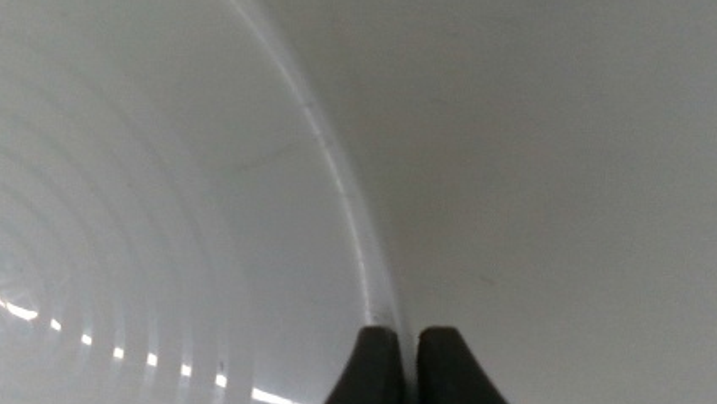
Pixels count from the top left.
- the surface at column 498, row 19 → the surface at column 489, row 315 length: 2.9 inches.
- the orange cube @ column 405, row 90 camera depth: Not found.
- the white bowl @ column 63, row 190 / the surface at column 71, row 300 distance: 0.8 inches.
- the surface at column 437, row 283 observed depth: 7.8 inches.
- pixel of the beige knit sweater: Not in view.
